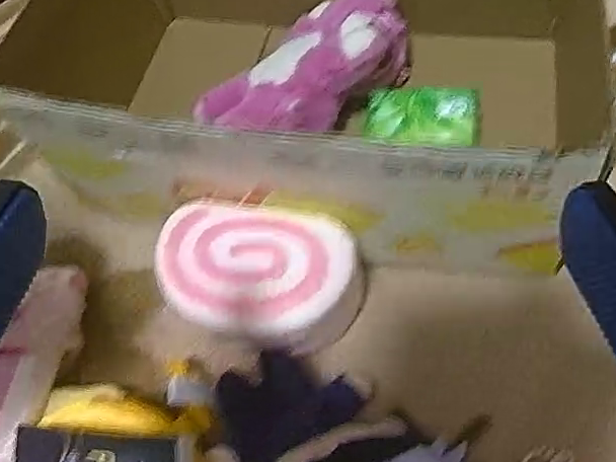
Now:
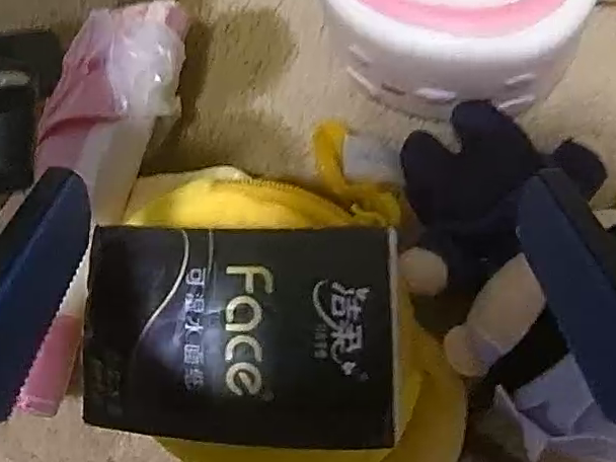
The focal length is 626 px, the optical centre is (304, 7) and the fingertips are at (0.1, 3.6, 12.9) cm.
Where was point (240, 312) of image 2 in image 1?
out of view
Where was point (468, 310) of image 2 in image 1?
out of view
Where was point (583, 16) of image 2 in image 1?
[335, 297]
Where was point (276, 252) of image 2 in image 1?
[115, 447]
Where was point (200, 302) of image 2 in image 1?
out of view
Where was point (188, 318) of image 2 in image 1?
out of view
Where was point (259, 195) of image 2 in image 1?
[123, 408]
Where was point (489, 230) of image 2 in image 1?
[266, 438]
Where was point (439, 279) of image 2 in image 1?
out of view
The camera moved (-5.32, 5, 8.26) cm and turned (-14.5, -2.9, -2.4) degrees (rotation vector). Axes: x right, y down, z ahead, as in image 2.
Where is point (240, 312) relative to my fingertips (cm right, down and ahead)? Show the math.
Match in image 1: out of view, so can't triangulate
Depth ~ 11.0 cm
Right of the camera ~ -1.2 cm
Down from the camera ~ 5.9 cm
From the fingertips = (right, down, depth) - fingertips = (-1.2, 5.9, 11.0) - (0.1, 3.6, 12.9) = (-1.3, 2.3, -1.9) cm
Between the fingers? maybe
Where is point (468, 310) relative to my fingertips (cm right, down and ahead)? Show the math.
Match in image 1: out of view, so can't triangulate
Depth ~ 13.5 cm
Right of the camera ~ 4.0 cm
Down from the camera ~ 7.3 cm
From the fingertips = (right, down, depth) - fingertips = (4.0, 7.3, 13.5) - (0.1, 3.6, 12.9) = (3.9, 3.7, 0.6) cm
Between the fingers? no
